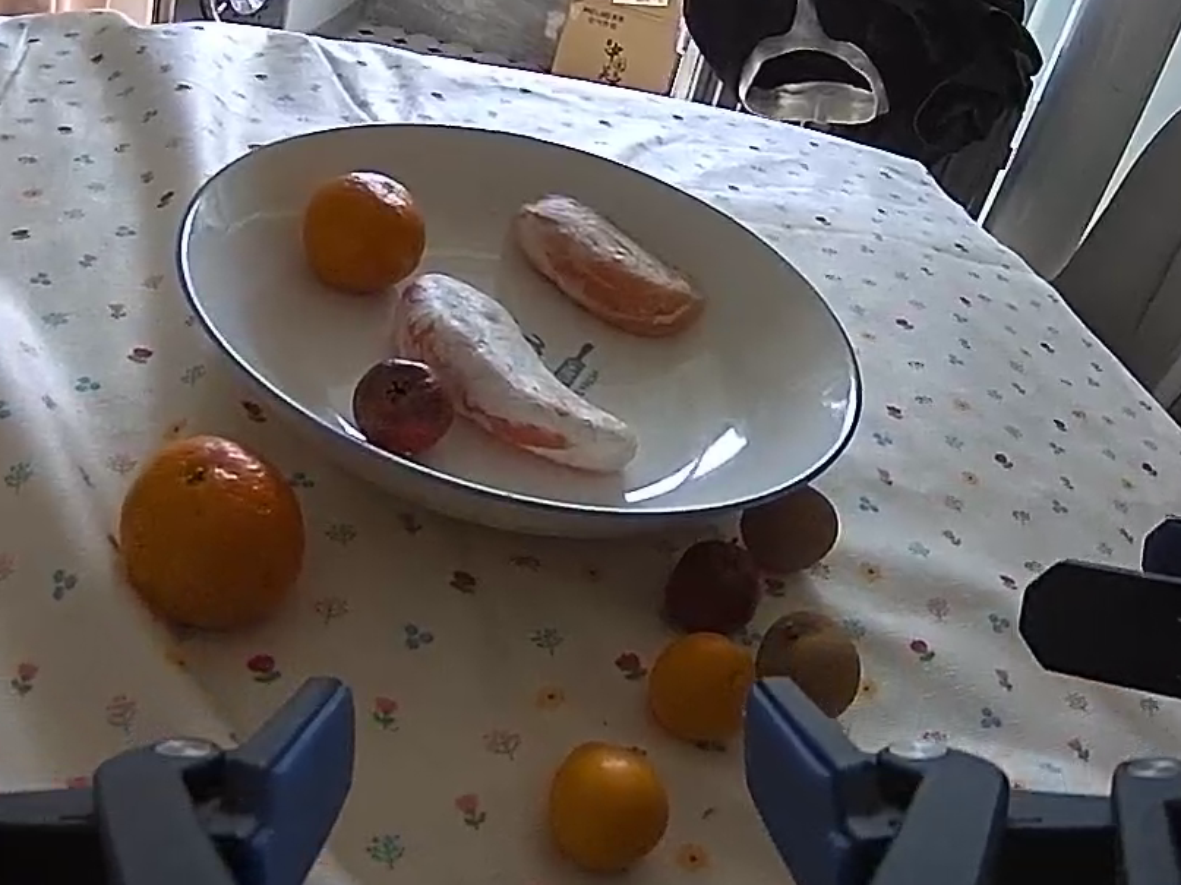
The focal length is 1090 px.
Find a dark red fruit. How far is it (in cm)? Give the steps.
Location: (403, 404)
Edge pixels: (367, 373), (439, 444)
Size in pixels = sqrt((439 - 367)^2 + (444 - 373)^2) = 101 px
Physical size ≈ 2.7 cm
Depth = focal length * physical size / size in pixels = 1090 * 2.7 / 101 = 29.1 cm
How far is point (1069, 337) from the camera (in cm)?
50.2
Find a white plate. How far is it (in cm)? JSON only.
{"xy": [758, 287], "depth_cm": 37.8}
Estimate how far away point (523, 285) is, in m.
0.38
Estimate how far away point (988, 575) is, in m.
0.33
